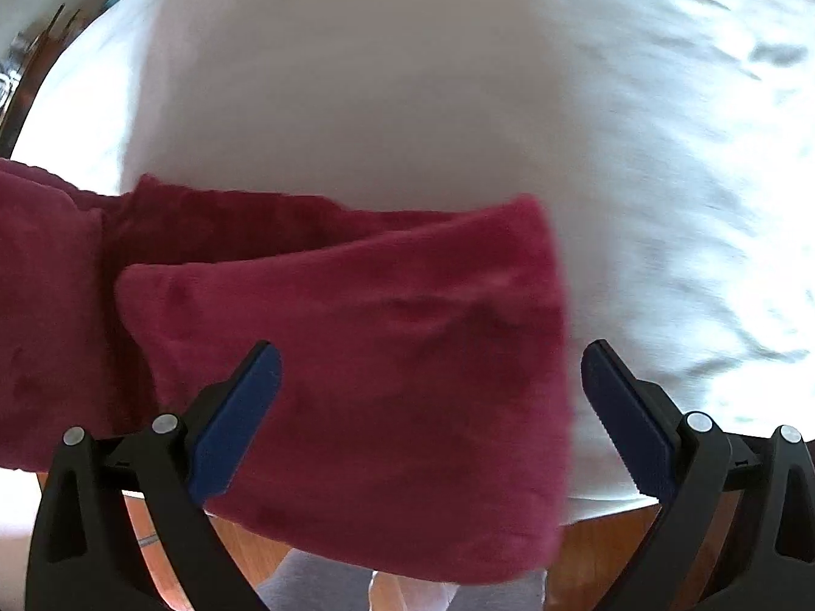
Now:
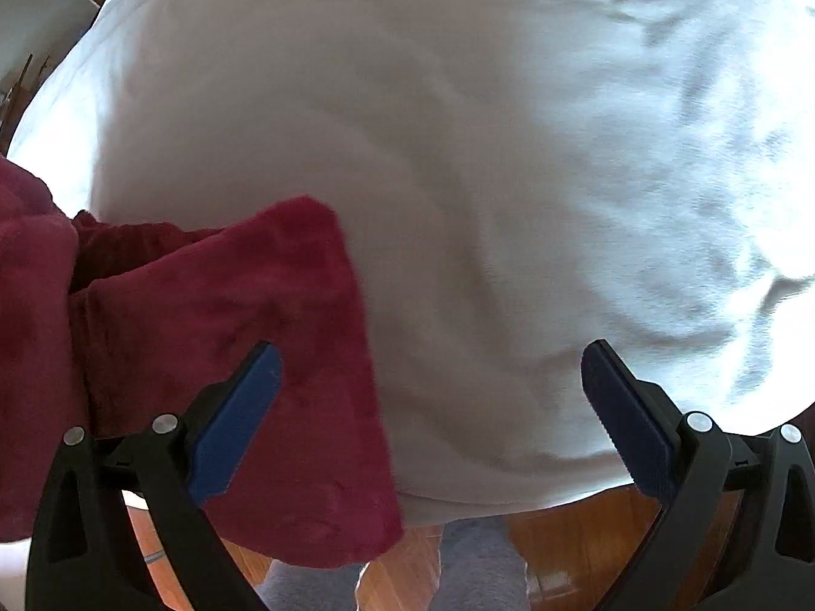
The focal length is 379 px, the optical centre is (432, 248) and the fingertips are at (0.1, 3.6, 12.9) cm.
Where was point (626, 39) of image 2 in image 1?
[759, 100]
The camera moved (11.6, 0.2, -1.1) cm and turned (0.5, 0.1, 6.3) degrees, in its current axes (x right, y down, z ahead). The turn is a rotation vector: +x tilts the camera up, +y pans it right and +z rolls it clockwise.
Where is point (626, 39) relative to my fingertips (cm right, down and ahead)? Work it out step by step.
In image 1: (759, 100)
Lens distortion: too large to triangulate
Depth ≈ 21.9 cm
Right of the camera ≈ 14.1 cm
Down from the camera ≈ -15.2 cm
Offset = (right, down, depth) - fingertips = (14.1, -15.2, 21.9) - (0.1, 3.6, 12.9) = (14.0, -18.8, 9.0) cm
Between the fingers? no
